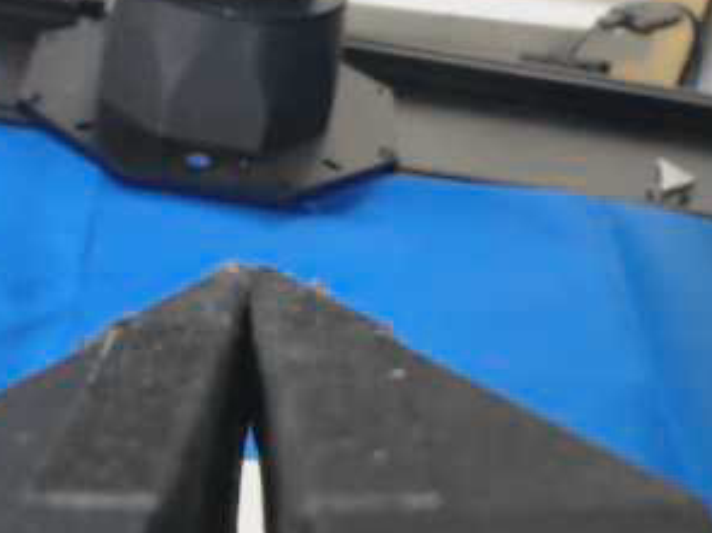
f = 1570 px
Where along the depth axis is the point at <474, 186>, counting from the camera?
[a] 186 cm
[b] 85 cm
b
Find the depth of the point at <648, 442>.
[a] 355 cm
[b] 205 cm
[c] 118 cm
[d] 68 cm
d
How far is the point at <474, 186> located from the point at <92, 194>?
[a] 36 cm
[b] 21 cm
b
